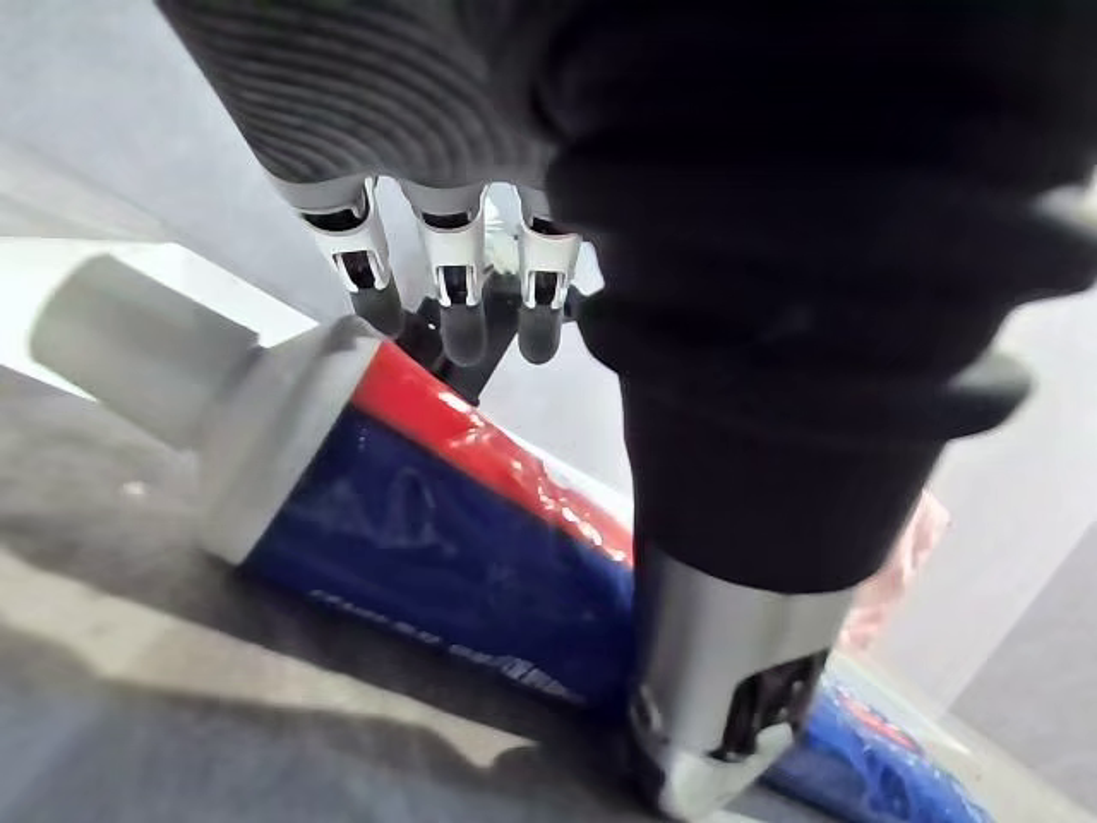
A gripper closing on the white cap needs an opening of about 2.9cm.
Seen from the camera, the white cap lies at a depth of 8.3cm.
